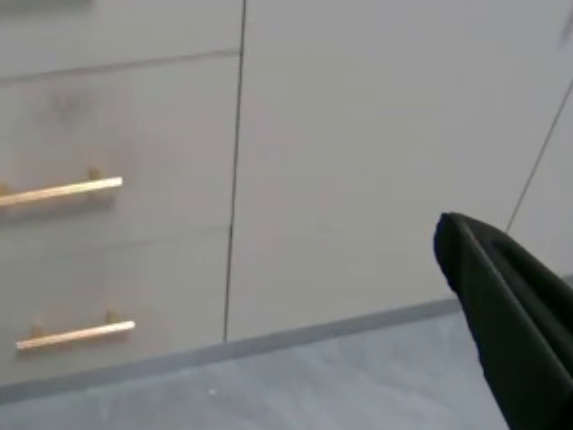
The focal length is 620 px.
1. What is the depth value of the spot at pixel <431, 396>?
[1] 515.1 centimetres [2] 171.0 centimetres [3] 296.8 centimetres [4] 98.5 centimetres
4
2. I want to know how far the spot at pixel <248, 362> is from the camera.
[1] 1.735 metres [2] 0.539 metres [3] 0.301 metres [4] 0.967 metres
4
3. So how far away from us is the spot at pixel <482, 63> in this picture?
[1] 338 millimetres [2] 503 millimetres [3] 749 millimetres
3
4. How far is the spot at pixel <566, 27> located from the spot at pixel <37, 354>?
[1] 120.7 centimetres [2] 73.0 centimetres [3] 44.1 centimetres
2
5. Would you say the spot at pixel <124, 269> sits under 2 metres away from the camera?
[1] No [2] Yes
2
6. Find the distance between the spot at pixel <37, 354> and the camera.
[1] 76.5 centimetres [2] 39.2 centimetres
1
